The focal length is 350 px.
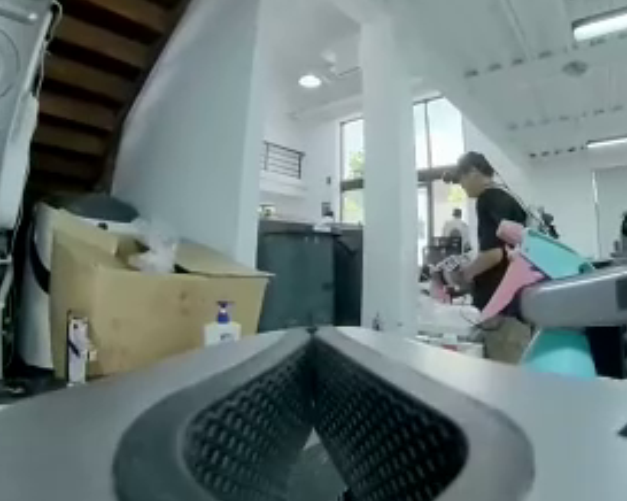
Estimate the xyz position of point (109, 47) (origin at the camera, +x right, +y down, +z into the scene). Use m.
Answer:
(-1.223, -1.149, 1.611)

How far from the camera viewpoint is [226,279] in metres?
1.007

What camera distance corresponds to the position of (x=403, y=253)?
183.8cm

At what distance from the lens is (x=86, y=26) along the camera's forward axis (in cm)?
147.5

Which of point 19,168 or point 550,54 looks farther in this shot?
point 550,54

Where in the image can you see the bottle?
(554, 258)

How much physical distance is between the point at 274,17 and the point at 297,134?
9.347ft

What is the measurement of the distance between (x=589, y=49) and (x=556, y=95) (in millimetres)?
1092

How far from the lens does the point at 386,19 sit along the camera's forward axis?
6.064 feet

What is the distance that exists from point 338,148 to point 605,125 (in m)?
3.711

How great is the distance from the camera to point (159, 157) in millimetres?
1897

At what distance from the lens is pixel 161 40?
1.700 metres

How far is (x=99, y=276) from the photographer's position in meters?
0.766

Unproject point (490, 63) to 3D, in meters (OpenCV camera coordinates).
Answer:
(1.761, -1.737, 2.833)

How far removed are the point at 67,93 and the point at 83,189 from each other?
82.6cm

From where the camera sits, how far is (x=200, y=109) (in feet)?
5.262

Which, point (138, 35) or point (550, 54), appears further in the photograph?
point (550, 54)

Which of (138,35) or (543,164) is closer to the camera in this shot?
(138,35)
